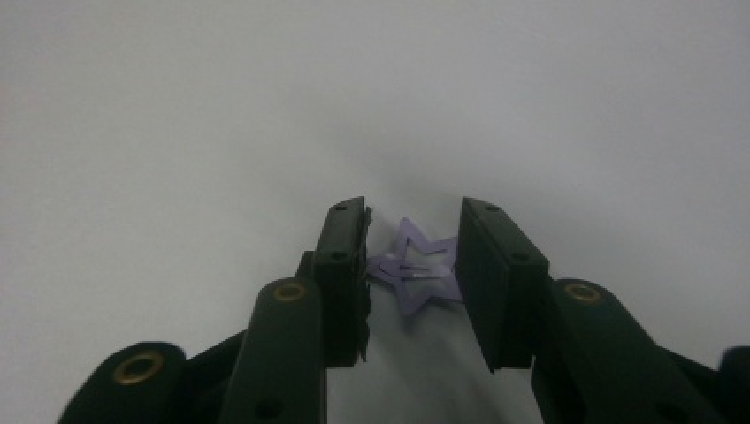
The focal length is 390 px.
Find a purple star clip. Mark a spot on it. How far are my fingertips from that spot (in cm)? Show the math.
Where the fingertips would meet: at (404, 234), depth ≈ 11.2 cm
Purple star clip: at (413, 265), depth ≈ 10.5 cm
Ahead = object depth - fingertip depth = 10.5 - 11.2 = -0.7 cm
Right of the fingertips ≈ 0.2 cm
Down from the fingertips ≈ 0.8 cm
Distance = √(ahead² + right² + down²) = √((-0.7)² + 0.2² + 0.8²) = 1.1 cm
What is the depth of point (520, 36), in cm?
15.5
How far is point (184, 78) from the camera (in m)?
0.144
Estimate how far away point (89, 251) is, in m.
0.113
